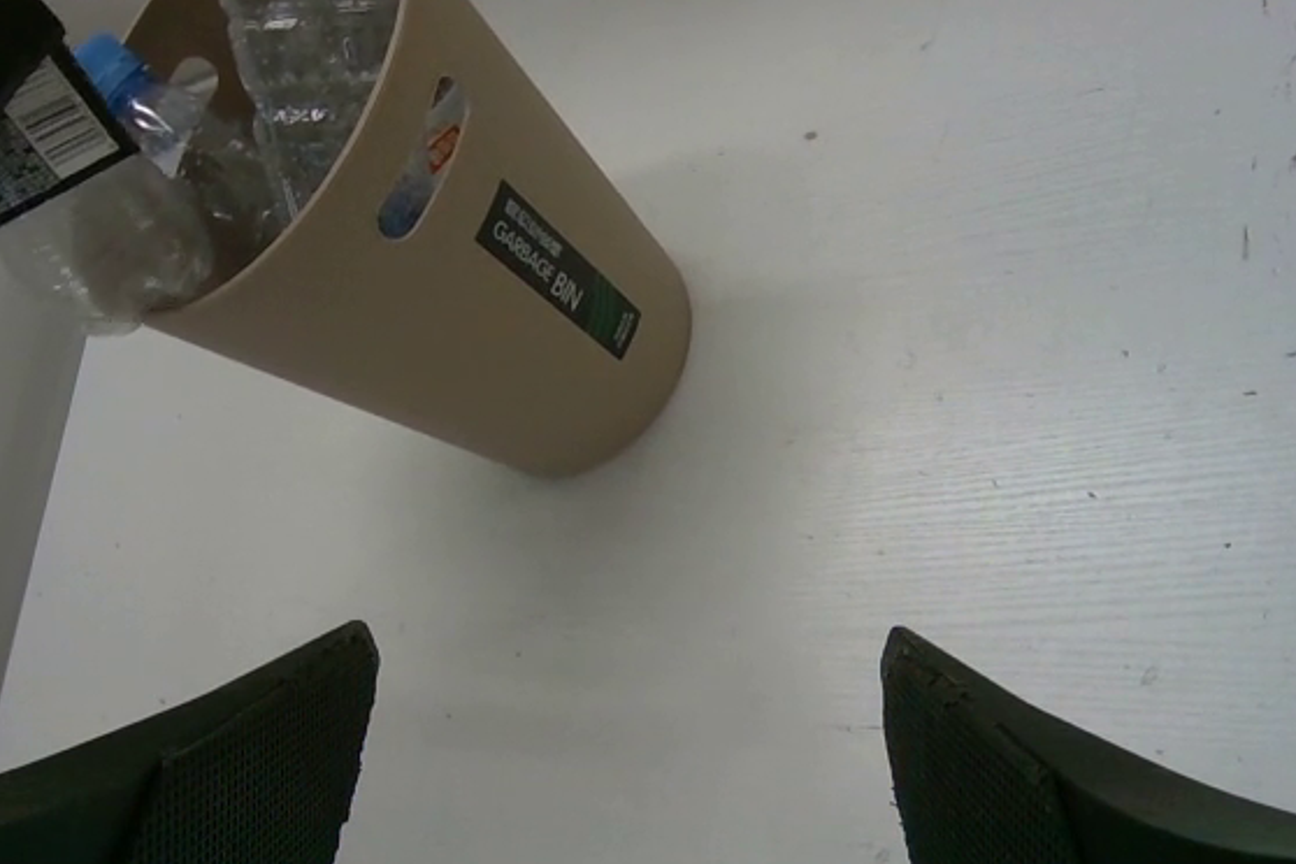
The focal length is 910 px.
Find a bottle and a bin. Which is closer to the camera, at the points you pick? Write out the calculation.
Bottle: pixel (84, 219), depth ≈ 28.8 cm
Bin: pixel (516, 330), depth ≈ 39.1 cm
Depths: 28.8 < 39.1
Closer: bottle
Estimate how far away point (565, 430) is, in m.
0.47
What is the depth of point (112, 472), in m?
0.76
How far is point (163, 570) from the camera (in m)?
0.69
